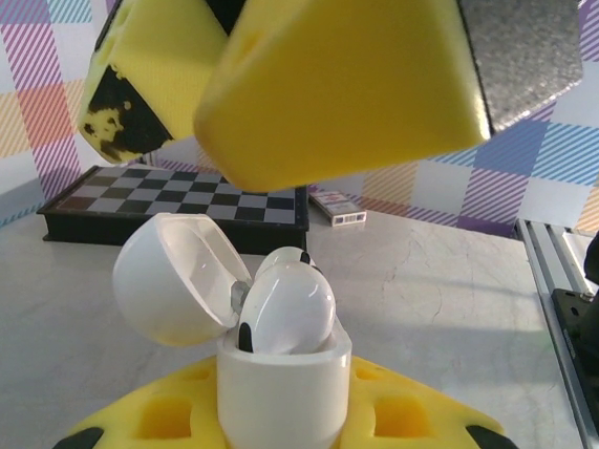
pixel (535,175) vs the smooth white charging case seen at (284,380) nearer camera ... The smooth white charging case seen at (284,380).
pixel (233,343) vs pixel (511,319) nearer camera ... Pixel (233,343).
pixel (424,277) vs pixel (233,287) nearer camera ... Pixel (233,287).
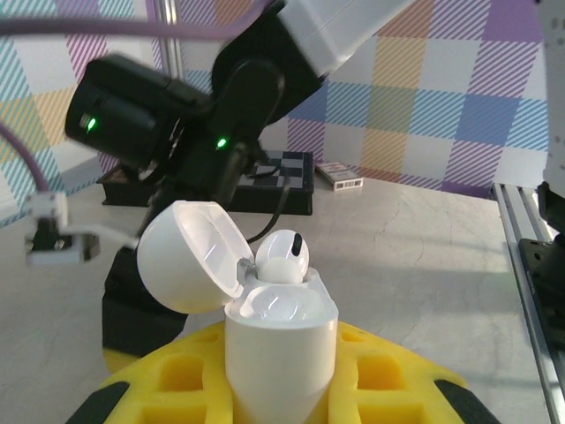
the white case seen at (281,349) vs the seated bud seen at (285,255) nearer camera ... The white case.
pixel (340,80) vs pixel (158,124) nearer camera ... Pixel (158,124).
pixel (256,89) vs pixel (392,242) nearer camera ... Pixel (256,89).
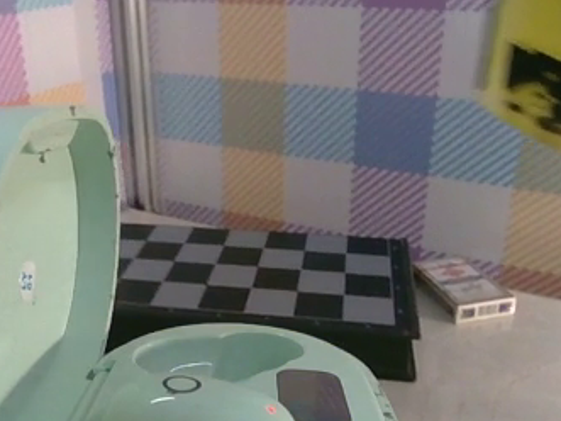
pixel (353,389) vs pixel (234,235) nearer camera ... Pixel (353,389).
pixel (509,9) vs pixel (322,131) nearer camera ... Pixel (509,9).
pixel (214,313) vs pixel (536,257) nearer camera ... Pixel (214,313).
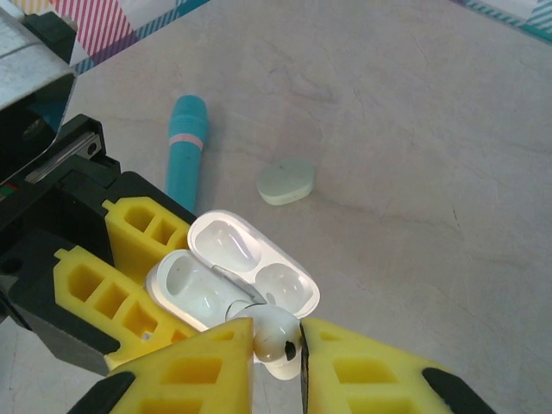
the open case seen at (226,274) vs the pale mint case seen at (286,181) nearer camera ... The open case.
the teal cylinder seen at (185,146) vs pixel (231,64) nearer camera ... The teal cylinder seen at (185,146).
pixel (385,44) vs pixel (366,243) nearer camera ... Pixel (366,243).
